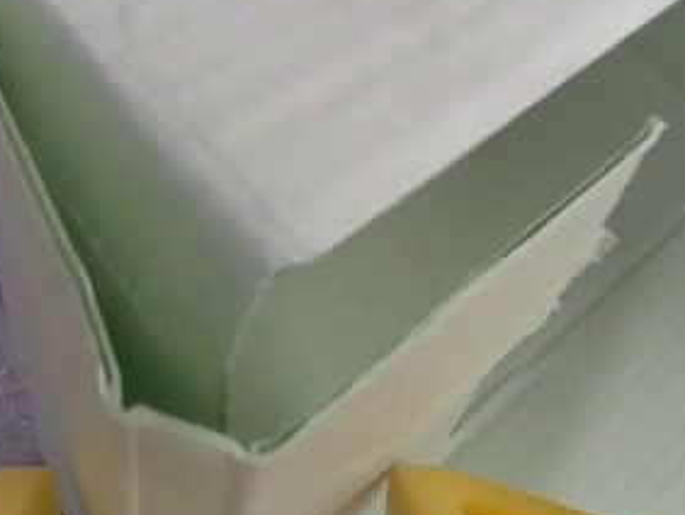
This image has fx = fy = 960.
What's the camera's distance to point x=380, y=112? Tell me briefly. It's roughly 5.7 cm from the lens.
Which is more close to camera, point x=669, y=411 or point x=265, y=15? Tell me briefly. Point x=265, y=15.
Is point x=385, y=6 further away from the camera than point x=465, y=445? No.
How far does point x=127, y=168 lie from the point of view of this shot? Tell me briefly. Estimated at 5.9 cm.
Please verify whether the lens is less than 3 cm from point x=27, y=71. No.
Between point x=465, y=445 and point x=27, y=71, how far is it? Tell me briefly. About 12.5 cm.
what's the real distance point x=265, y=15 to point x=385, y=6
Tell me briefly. That's roughly 0.8 cm.
